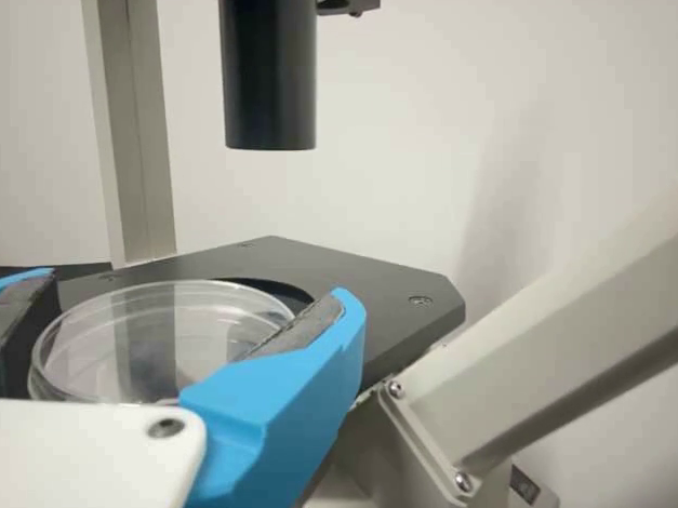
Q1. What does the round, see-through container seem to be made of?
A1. Clear plastic or glass.

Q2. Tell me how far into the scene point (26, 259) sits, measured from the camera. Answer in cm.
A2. 95.4 cm

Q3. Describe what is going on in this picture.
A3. A gripper with blue fingers and dark pads is around a clear round dish, near a dark platform with a round opening. A black cylinder hangs above the platform, and pale metal supports stand on either side. The wall behind is plain and off-white.

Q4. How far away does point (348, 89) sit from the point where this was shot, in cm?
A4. 44.3 cm

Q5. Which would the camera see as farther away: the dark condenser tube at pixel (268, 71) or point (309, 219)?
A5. point (309, 219)

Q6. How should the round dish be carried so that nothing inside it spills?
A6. Keep it level and grip gently.

